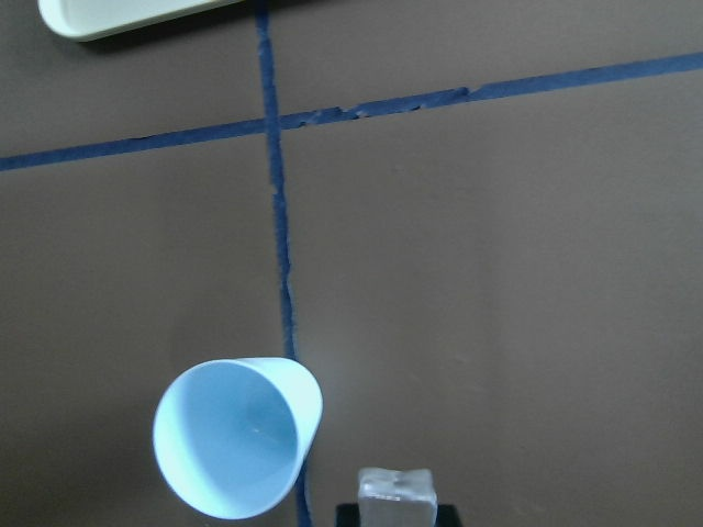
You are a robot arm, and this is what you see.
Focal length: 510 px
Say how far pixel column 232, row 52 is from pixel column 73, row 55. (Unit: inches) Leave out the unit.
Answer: 4.9
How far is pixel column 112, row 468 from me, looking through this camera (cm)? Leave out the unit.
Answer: 35.0
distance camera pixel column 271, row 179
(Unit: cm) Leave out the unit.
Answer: 33.8
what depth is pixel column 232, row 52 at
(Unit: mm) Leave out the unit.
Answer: 347
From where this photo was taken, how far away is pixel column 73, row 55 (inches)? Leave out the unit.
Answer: 14.5
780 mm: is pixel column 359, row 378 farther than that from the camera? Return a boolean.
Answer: False
